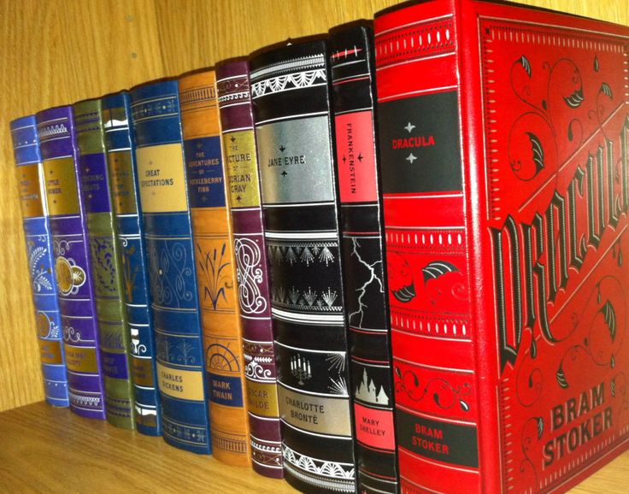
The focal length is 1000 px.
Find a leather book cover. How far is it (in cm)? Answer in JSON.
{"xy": [305, 262], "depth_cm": 46.8}
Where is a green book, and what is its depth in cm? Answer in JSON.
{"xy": [104, 263], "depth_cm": 57.8}
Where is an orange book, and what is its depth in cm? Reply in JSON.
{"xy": [214, 268], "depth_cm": 51.5}
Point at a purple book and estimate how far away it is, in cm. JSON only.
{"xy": [250, 267], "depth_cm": 50.0}
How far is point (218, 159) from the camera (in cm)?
50.5
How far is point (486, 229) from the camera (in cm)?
41.1
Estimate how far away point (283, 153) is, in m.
0.47
